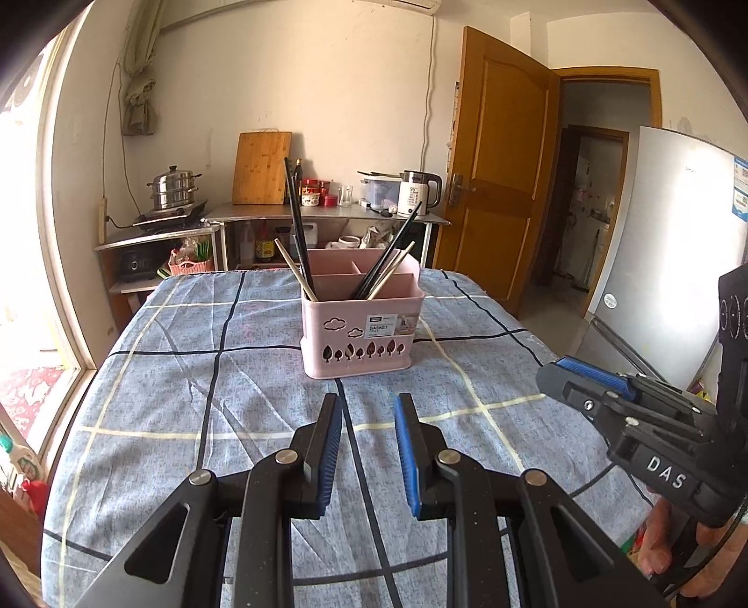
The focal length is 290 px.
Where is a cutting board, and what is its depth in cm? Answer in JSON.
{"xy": [261, 153], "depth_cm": 130.6}
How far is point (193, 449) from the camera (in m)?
0.24
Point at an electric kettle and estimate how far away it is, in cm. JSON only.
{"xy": [414, 186], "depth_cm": 124.6}
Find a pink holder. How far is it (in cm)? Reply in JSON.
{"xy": [349, 336], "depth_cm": 34.6}
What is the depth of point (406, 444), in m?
0.09
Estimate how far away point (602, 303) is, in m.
0.79
